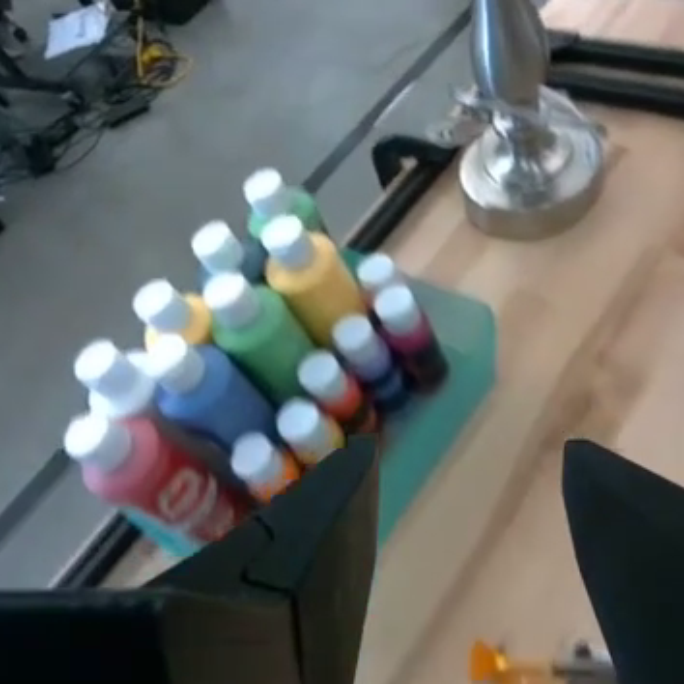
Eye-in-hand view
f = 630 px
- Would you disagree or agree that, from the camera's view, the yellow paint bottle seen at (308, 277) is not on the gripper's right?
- agree
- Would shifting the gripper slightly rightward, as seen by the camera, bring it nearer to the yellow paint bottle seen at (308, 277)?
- no
